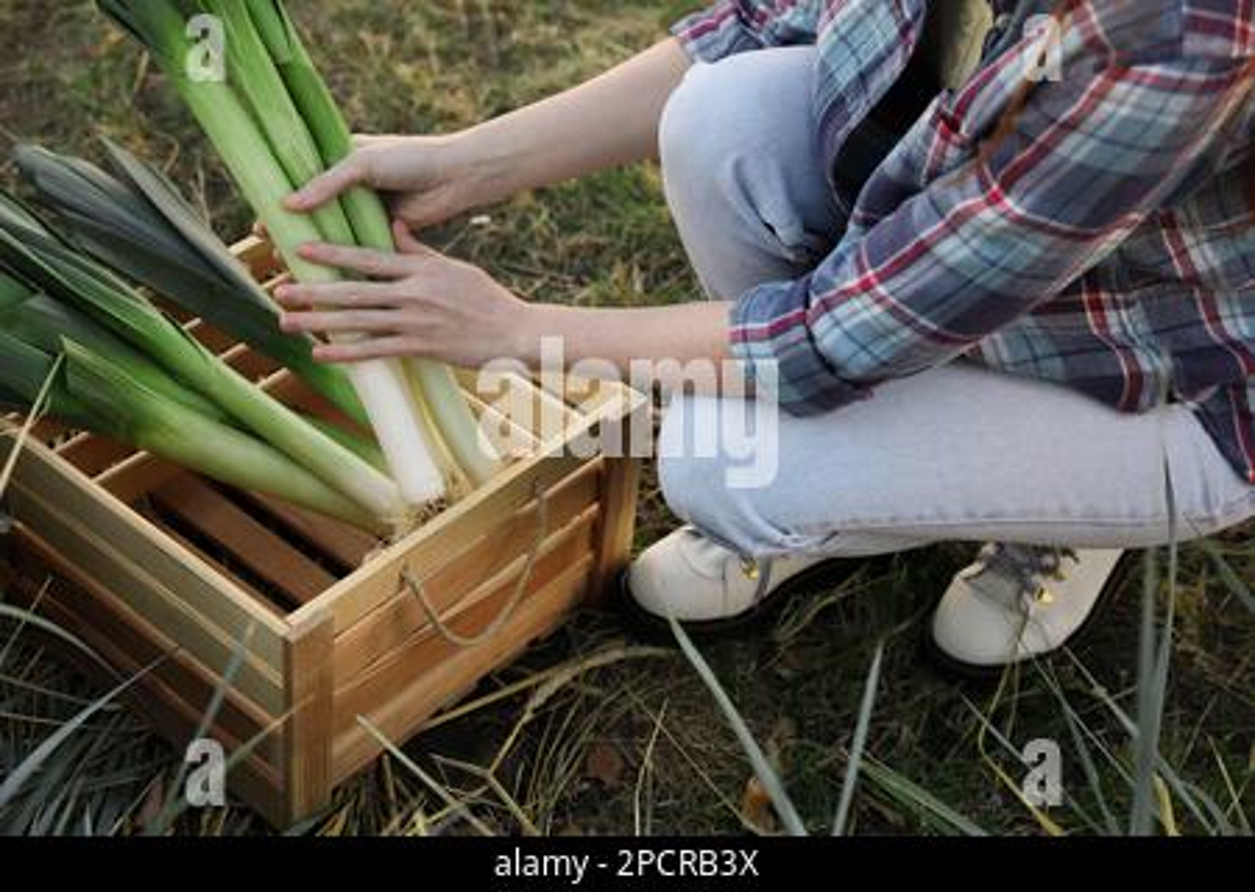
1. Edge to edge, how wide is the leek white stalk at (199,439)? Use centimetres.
3.8 centimetres.
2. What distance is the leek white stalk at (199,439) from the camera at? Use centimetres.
173.6 centimetres.
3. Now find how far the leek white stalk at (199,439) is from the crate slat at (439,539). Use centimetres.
19.4 centimetres.
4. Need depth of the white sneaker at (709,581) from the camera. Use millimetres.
1905 millimetres.
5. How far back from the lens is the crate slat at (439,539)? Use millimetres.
1687 millimetres.
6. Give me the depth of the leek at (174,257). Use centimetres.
176.4 centimetres.
